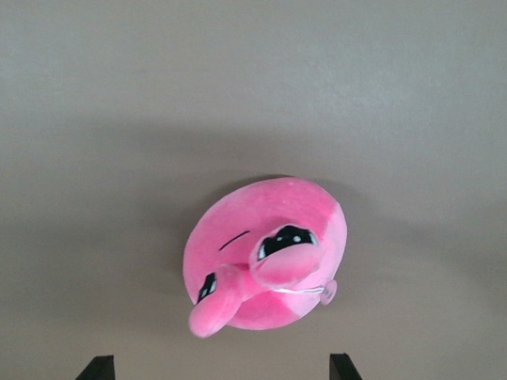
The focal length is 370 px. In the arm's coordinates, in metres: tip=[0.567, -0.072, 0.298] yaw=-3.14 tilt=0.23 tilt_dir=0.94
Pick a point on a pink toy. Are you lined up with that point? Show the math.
Pink toy: pixel (264, 251)
Going straight down, the gripper lands at: (254, 251)
Gap right in the picture ≈ 0.009 m
Gap up in the picture ≈ 0.002 m
Picture right, in the arm's axes = (cos(yaw), sin(yaw)) = (cos(-3.14), sin(-3.14)) = (-1.000, -0.002)
Picture up, in the arm's axes = (-sin(yaw), cos(yaw)) = (0.002, -1.000)
Move = gap right · picture right + gap up · picture up = 0.009 · (-1.000, -0.002) + 0.002 · (0.002, -1.000) = (-0.009, -0.002) m
Goal = tip + move = (0.567, -0.072) + (-0.009, -0.002) = (0.558, -0.074) m
Length of the move = √((-0.009)² + (-0.002)²) = 0.009 m
Lined up (within 0.02 m)? 0.009 < 0.02, so yes
